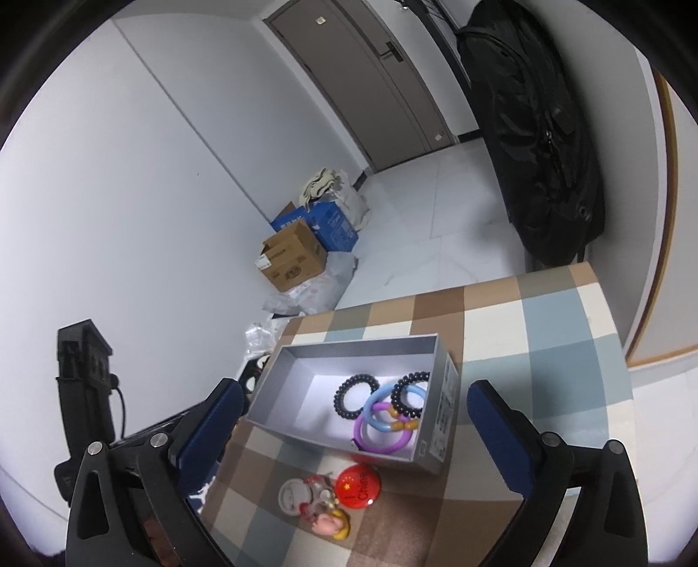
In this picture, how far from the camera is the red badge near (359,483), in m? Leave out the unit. 0.193
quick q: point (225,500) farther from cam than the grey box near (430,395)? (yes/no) Yes.
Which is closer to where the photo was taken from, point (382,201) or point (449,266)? point (449,266)
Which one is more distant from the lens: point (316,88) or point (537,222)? point (316,88)
